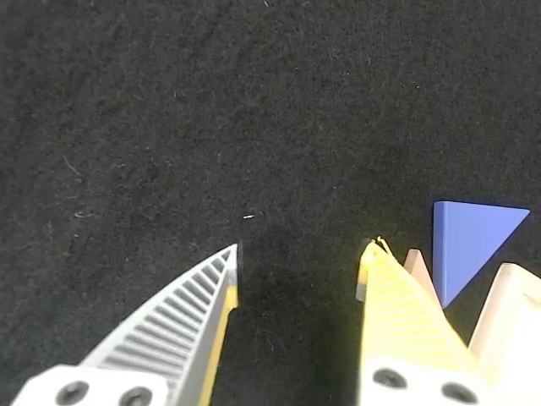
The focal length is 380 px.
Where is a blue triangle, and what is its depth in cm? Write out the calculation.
Location: (469, 236)
Edges: (433, 213), (488, 260)
Span in the image = √((488 - 433)² + (260 - 213)²) = 72 px
Real span ≈ 3.2 cm
Distance from the camera = focal length × real span / span in the image = 380 × 3.2 / 72 = 16.9 cm
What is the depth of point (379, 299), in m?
0.109
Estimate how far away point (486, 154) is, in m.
0.186
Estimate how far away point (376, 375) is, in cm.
7.7
